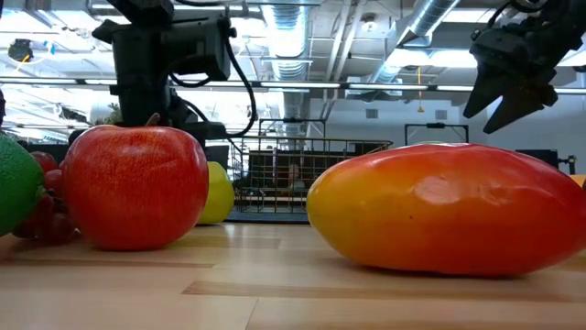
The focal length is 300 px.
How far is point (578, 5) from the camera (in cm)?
35.4
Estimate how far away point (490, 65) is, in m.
0.378
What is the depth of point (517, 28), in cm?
39.6
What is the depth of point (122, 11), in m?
0.344
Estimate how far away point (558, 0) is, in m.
0.367
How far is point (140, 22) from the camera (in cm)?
36.2
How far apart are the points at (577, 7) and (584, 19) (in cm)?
1.7
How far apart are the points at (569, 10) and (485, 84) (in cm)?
11.9
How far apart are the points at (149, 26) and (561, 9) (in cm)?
50.4
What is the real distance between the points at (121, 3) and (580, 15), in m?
0.533
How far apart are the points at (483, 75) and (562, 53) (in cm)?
9.3
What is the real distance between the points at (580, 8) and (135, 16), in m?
0.526
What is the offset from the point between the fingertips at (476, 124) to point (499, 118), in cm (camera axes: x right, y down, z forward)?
4.4, -1.0, 1.5
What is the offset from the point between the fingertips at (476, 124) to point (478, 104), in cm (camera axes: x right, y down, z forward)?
-2.3, -2.0, -4.2
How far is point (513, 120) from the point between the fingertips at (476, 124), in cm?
5.8
